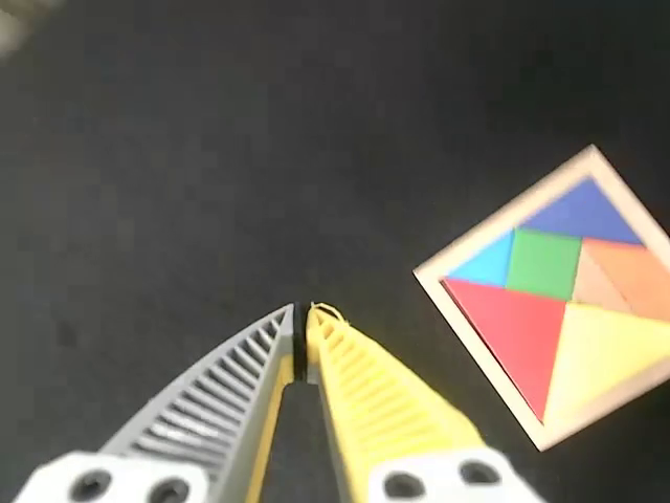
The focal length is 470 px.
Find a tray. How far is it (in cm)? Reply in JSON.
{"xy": [434, 281], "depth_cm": 28.7}
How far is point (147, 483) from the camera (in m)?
0.069
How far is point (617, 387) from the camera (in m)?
0.265
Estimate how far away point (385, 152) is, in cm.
29.8
